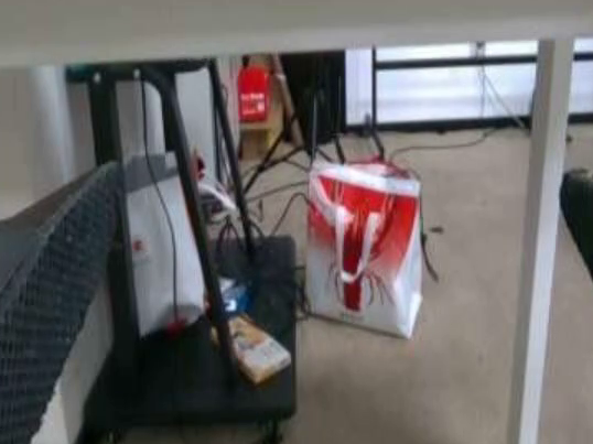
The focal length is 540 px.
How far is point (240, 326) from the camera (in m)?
1.229
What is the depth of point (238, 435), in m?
1.100
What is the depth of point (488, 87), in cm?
295.6
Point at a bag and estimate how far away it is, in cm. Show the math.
Pixel: (363, 241)
Endpoints: (308, 246), (420, 250)
Span in the image = √((420 - 308)² + (250 - 246)²) = 112 px
Real span ≈ 28.9 cm
Distance from the camera = focal length · real span / span in the image = 540 · 28.9 / 112 = 139.3 cm
